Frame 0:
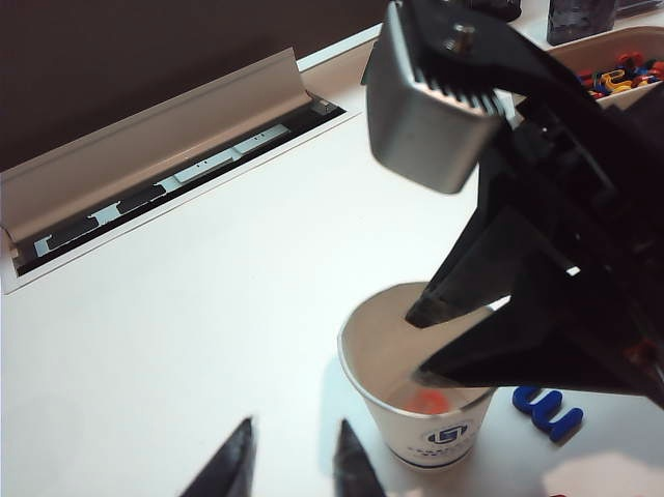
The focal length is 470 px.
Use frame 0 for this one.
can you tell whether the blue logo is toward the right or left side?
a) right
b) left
a
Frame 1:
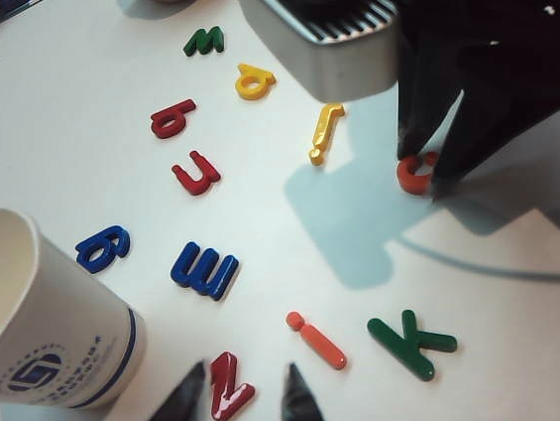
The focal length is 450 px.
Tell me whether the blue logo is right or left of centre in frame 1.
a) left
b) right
a
